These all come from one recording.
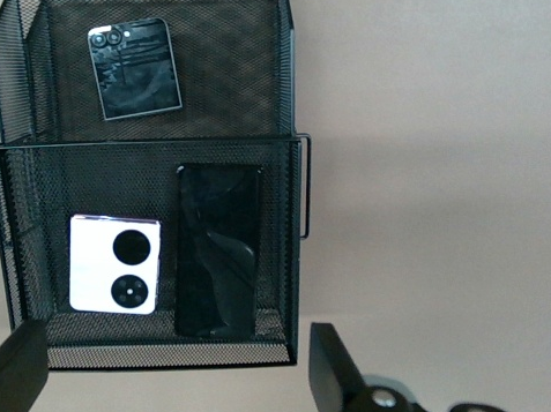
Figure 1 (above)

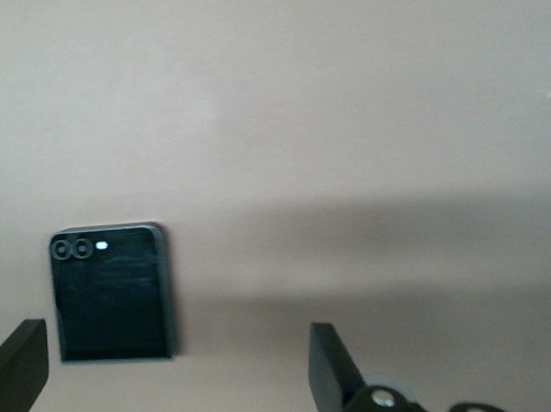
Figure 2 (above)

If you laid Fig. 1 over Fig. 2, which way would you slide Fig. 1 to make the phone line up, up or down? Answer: down
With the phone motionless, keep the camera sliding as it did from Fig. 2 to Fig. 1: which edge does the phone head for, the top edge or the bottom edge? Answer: the top edge
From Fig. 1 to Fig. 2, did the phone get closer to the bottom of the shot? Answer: yes
